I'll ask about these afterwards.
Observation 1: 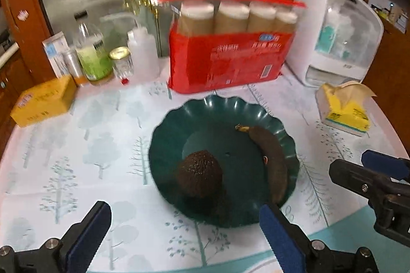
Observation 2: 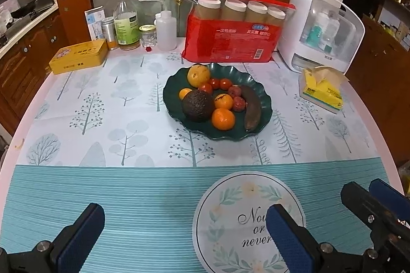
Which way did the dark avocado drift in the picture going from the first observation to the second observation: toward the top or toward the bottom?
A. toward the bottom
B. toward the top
B
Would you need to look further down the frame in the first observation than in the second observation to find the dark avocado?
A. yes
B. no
A
